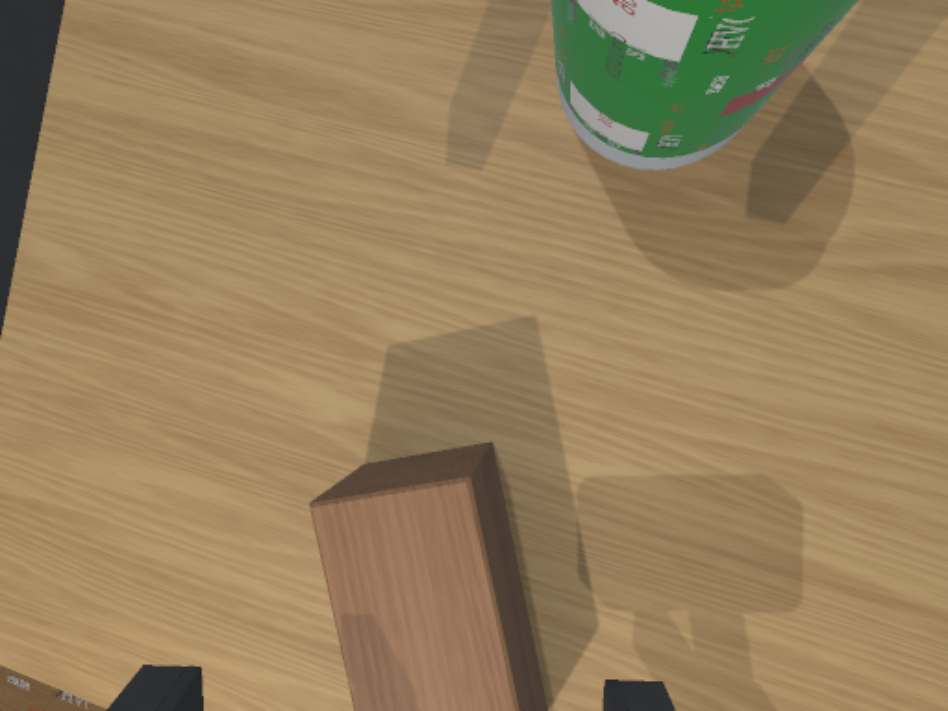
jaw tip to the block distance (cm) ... 6.1
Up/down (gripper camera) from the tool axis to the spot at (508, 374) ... up
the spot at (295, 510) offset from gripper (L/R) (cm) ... left: 5.3
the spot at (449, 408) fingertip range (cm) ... 11.2
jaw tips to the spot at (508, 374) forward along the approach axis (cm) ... 10.7
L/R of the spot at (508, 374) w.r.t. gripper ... right
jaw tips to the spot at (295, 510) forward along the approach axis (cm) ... 11.4
